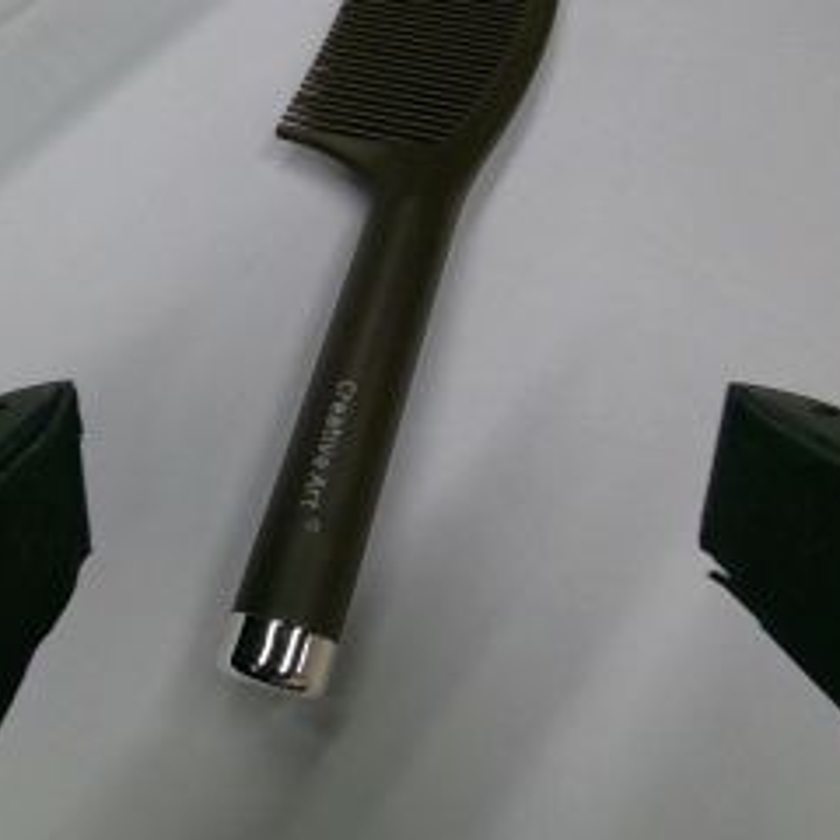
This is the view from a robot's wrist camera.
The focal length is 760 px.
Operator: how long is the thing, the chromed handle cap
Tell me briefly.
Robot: close to 1.7 cm
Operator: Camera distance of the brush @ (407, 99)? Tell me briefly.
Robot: Somewhere near 17.6 cm.
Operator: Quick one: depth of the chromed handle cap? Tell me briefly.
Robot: Somewhere near 11.9 cm.
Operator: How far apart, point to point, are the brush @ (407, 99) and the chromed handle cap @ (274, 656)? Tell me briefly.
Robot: About 12.8 cm.
